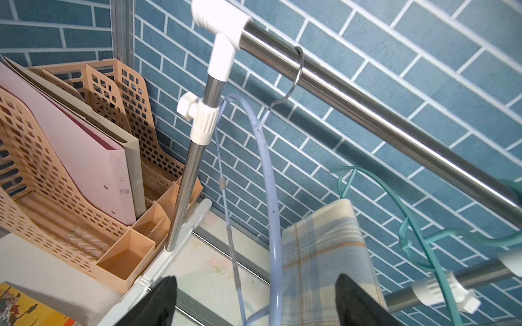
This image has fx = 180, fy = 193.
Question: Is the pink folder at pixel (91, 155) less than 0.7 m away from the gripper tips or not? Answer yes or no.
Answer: Yes.

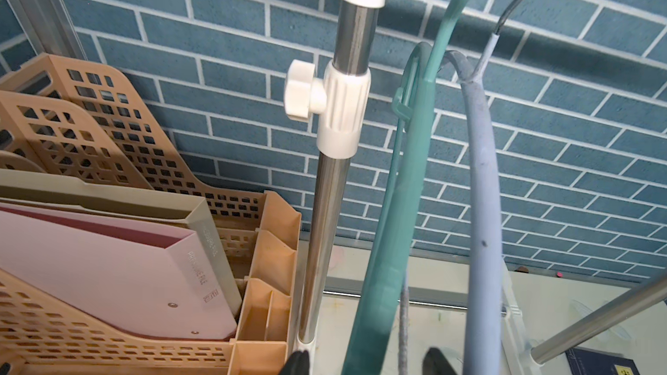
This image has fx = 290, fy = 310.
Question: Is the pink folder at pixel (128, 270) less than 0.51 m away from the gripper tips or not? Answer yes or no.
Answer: Yes.

